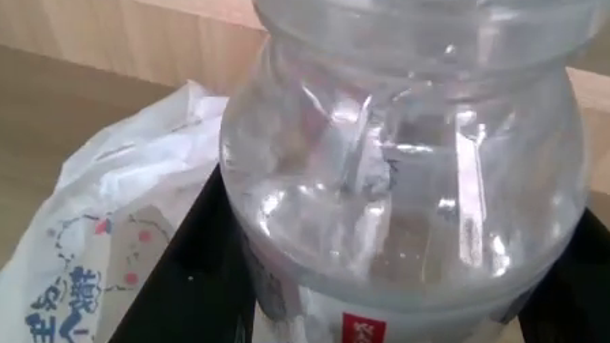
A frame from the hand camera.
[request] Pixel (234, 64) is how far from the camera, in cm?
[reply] 51.5 cm
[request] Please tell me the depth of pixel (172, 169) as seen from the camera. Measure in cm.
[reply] 35.1 cm
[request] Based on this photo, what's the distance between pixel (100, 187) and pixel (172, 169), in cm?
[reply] 5.1 cm
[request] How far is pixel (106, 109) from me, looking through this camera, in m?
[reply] 0.535 m
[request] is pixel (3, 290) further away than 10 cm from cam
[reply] yes
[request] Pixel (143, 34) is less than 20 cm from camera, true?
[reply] no
